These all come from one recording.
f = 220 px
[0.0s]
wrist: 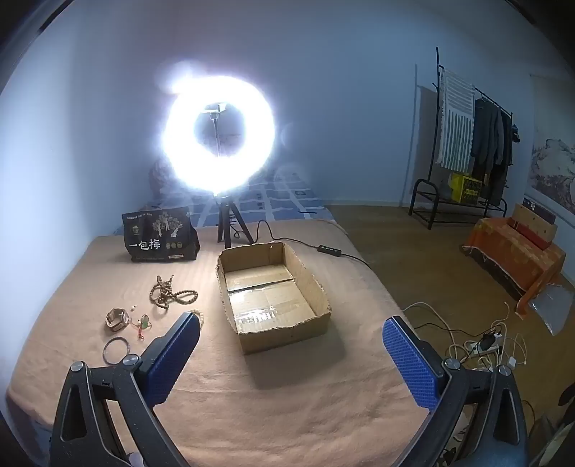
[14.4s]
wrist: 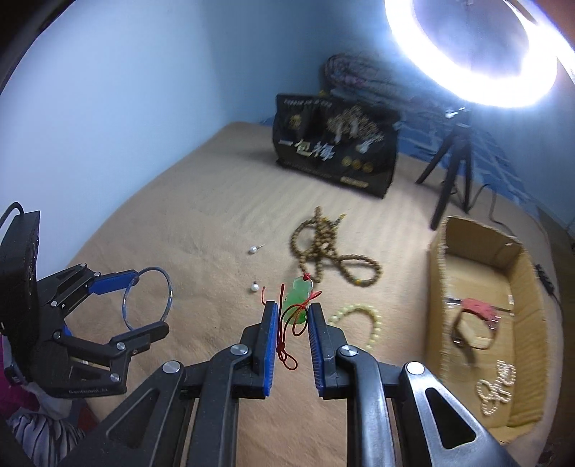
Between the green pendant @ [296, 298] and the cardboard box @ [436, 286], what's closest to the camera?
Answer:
The green pendant
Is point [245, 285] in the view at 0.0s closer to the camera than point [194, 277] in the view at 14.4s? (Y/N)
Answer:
N
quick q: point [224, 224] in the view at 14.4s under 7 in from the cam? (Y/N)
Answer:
N
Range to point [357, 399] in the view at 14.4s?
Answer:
Roughly 2.2 in
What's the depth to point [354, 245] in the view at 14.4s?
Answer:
Roughly 11.4 in
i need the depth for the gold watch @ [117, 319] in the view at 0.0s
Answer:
Roughly 14.6 in
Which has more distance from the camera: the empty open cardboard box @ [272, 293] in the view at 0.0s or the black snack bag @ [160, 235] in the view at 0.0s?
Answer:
The black snack bag
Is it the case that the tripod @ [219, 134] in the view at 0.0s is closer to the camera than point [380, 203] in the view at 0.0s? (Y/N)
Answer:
Y
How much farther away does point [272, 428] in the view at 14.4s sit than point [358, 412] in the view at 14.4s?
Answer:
Roughly 4.3 in
